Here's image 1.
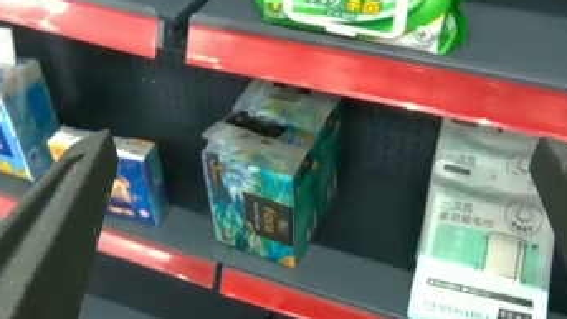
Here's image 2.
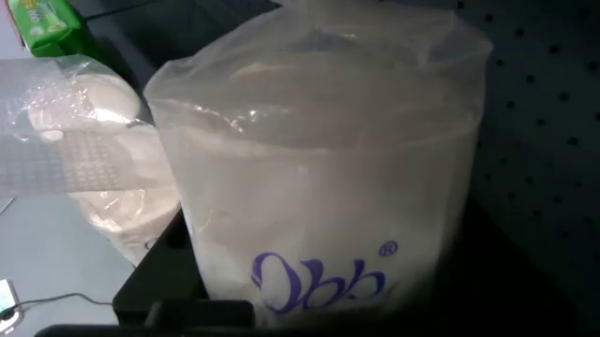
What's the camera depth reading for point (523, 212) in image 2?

28.1 cm.

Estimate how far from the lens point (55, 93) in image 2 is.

22.3 cm.

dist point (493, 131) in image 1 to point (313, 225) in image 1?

30.1 cm.

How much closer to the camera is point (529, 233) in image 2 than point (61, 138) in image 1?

49.3 cm.

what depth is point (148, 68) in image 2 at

53.7 cm.

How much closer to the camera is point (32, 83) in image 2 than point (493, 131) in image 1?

58.3 cm.

